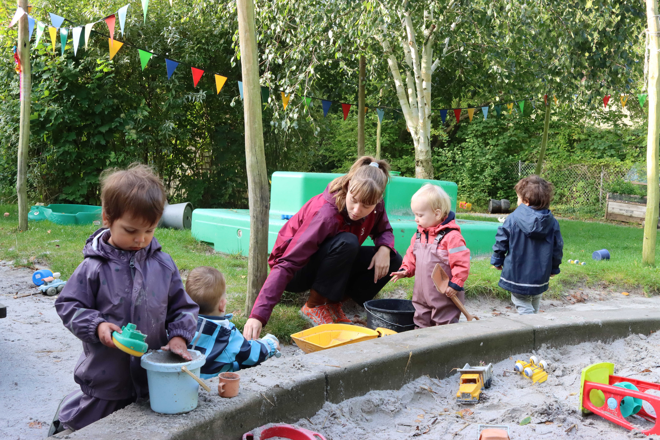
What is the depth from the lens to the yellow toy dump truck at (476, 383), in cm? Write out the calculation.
Edge pixels: (467, 363), (467, 403)
Actual size parallel to the image plane ≈ 17.4 cm
Size in the image = 403 − 363 = 40 px
Focal length ≈ 520 px
Distance = focal length × actual size ÷ size in the image = 520 × 17.4 ÷ 40 = 226.2 cm
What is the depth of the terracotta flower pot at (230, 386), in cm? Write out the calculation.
Edge pixels: (229, 371), (229, 397)
Actual size parallel to the image plane ≈ 8.4 cm
Size in the image = 397 − 371 = 26 px
Distance = focal length × actual size ÷ size in the image = 520 × 8.4 ÷ 26 = 168.0 cm
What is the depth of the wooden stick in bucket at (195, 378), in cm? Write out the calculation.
Edge pixels: (181, 366), (209, 392)
Actual size parallel to the image plane ≈ 10.8 cm
Size in the image = √((209 − 181)² + (392 − 366)²) = 38 px
Distance = focal length × actual size ÷ size in the image = 520 × 10.8 ÷ 38 = 147.8 cm
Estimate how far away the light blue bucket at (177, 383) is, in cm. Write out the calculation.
Edge pixels: (140, 363), (205, 363)
Actual size parallel to the image plane ≈ 18.8 cm
Size in the image = 205 − 140 = 65 px
Distance = focal length × actual size ÷ size in the image = 520 × 18.8 ÷ 65 = 150.4 cm
